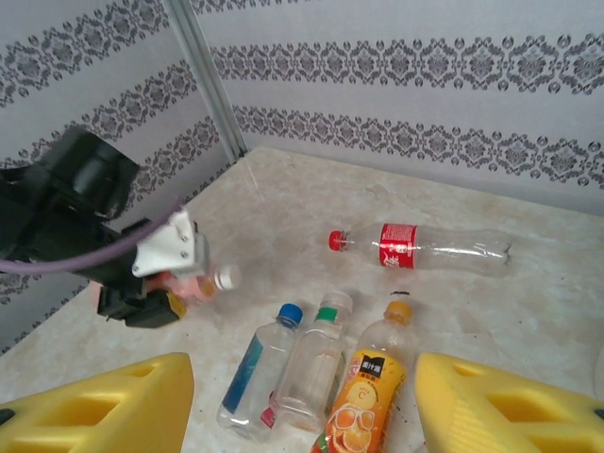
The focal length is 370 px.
Best lateral move for the gripper to clear the white cap at (227, 276): right.
If the robot picked up the orange juice bottle at (382, 359), it would carry it to the blue-capped bottle at (246, 414) by moving it to the left in the frame.
Looking at the image, the blue-capped bottle at (246, 414) is positioned relative to the white cap at (227, 276) in this vertical direction: down.
Vertical direction in the photo, the orange juice bottle at (382, 359) to the white cap at (227, 276): up.
